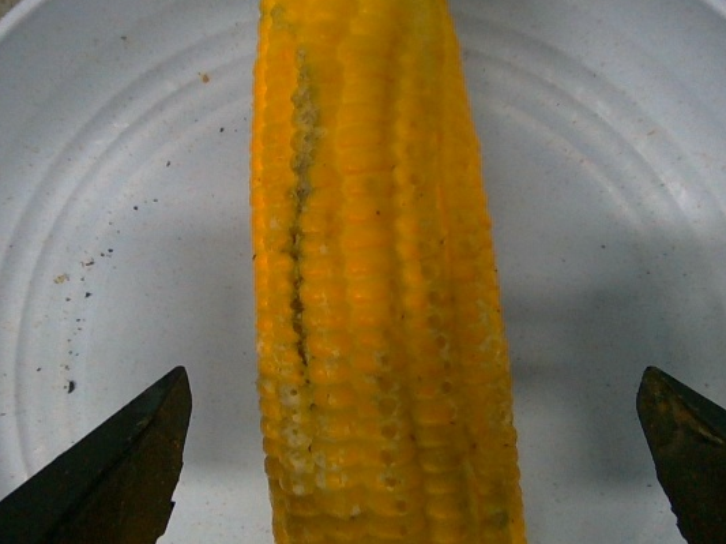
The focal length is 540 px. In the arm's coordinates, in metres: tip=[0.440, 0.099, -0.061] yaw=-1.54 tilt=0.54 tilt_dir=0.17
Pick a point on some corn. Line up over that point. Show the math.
Corn: pixel (387, 401)
Spot straight below the gripper: (401, 380)
Error right in the image: about -0.002 m
Error up in the image: about -0.001 m
Image right, in the arm's axes = (cos(yaw), sin(yaw)) = (cos(-1.54), sin(-1.54)) = (0.031, -1.000)
Image up, in the arm's axes = (-sin(yaw), cos(yaw)) = (1.000, 0.031)
Move = error right * image right + error up * image up = -0.002 * (0.031, -1.000) + (-0.001) * (1.000, 0.031) = (-0.001, 0.002) m
Goal = tip + move = (0.440, 0.099) + (-0.001, 0.002) = (0.439, 0.101) m
Distance to move = sqrt((-0.001)^2 + 0.002^2) = 0.002 m
Lined up before the move (within 0.02 m)? 0.002 < 0.02, so yes
